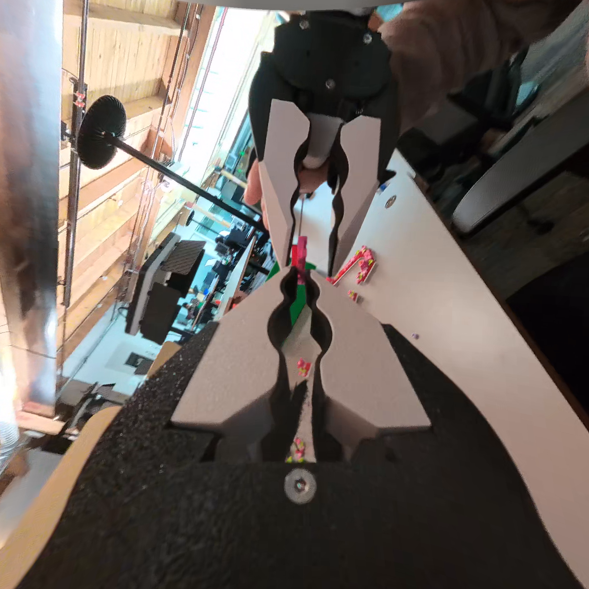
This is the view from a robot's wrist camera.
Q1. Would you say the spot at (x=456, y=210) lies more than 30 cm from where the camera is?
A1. yes

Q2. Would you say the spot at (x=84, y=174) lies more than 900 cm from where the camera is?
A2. no

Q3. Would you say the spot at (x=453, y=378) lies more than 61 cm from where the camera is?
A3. no

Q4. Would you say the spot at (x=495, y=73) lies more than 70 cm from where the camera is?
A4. yes

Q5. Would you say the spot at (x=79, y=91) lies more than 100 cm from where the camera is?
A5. yes

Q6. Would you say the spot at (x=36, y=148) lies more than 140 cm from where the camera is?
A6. yes

